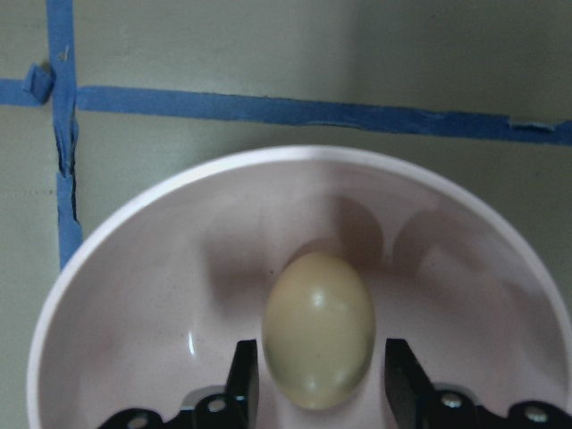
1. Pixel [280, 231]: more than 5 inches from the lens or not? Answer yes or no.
yes
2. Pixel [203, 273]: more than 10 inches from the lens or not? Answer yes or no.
no
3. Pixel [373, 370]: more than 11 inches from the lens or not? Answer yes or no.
no
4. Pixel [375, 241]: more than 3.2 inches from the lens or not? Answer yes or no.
yes
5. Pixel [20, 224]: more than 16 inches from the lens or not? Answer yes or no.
no
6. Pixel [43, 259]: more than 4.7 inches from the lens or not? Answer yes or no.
yes
